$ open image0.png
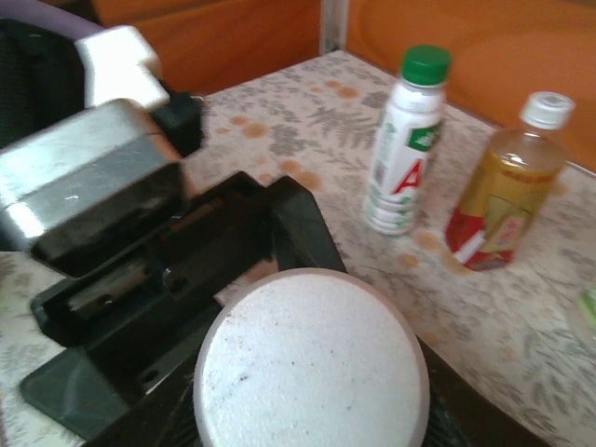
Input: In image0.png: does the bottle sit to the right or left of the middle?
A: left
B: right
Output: B
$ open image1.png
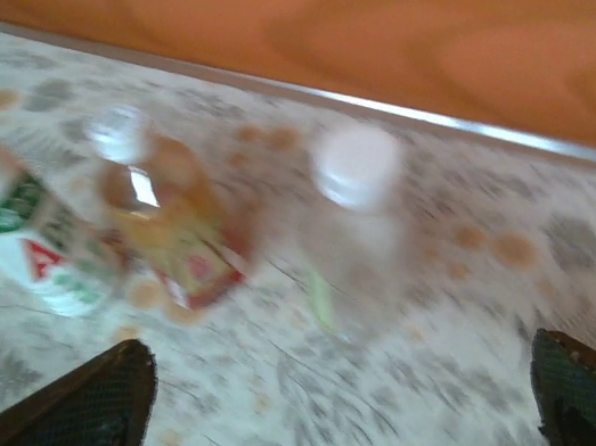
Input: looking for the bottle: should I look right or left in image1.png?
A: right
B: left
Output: B
